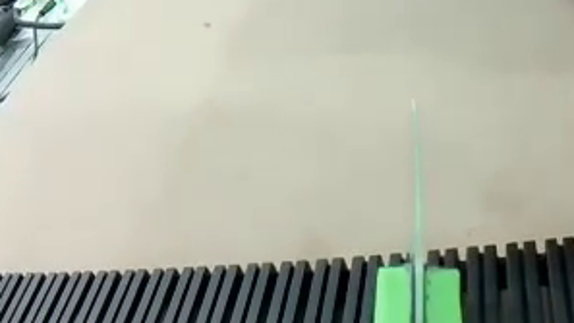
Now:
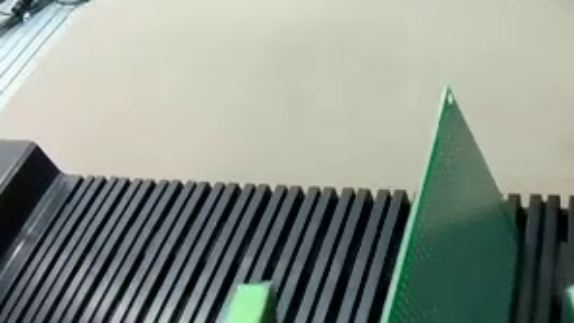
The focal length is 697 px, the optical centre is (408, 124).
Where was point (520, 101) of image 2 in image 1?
[417, 161]
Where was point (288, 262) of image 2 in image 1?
out of view
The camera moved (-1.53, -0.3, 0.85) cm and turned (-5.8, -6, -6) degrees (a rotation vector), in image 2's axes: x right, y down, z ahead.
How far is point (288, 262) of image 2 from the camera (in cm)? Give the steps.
Match in image 1: out of view, so can't triangulate
Estimated depth ≈ 27.1 cm
